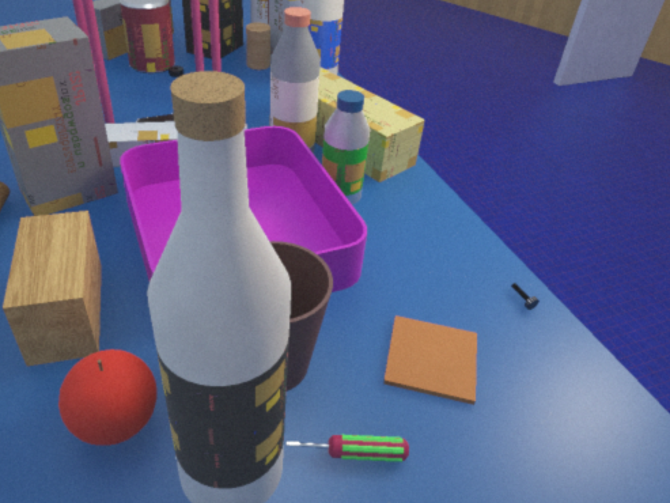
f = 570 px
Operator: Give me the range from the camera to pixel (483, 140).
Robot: roughly 2.495m
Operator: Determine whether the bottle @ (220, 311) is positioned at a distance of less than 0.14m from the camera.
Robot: nope
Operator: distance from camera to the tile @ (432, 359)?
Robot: roughly 0.514m
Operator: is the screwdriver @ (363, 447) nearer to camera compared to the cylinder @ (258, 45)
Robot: yep
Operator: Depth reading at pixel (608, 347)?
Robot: roughly 1.648m
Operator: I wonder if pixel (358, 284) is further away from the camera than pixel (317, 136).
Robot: nope
